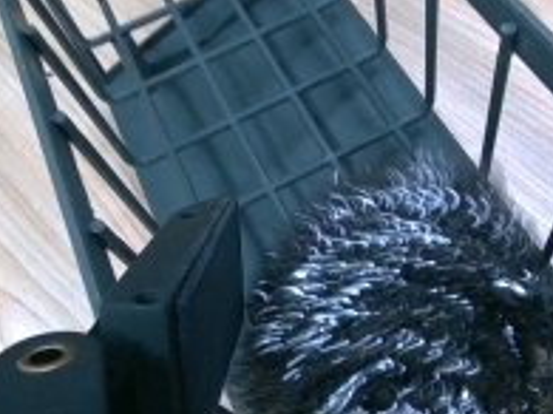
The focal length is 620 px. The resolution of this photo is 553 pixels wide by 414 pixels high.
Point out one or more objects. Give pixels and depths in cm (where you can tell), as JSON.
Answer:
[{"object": "dark wire basket", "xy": [219, 97]}, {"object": "round steel-wool scrubber", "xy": [404, 381], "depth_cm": 9.4}]

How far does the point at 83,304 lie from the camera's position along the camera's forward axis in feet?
0.71

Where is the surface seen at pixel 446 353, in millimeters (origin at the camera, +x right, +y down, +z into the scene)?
(27, 23, 94)

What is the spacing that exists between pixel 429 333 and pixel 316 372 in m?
0.02

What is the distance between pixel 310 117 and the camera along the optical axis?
0.20 meters

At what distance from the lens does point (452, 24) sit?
0.24m

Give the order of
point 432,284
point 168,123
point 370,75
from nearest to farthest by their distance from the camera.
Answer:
point 432,284 < point 370,75 < point 168,123

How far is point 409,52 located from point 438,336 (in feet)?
0.56

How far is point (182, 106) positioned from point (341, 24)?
63 millimetres

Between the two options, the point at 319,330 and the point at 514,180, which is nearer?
the point at 319,330

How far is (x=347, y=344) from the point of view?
90mm

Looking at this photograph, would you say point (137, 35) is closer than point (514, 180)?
No

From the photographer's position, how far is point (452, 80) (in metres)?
0.23

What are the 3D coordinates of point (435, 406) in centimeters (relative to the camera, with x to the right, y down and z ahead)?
(2.5, 3.1, 9.2)

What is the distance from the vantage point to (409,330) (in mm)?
93

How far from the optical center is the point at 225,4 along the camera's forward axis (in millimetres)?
228

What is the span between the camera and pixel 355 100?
199 millimetres

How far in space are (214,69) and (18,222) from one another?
93 mm
